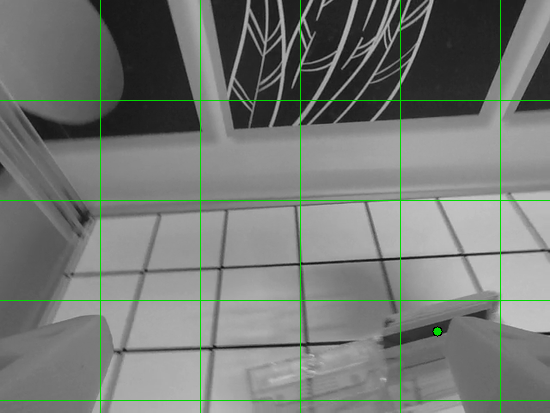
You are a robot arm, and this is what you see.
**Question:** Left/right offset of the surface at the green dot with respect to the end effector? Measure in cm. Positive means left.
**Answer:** -12.0

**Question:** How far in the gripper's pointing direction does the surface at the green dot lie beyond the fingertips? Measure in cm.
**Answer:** 11.5

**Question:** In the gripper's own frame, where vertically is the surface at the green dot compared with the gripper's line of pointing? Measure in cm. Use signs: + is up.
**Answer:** -12.0

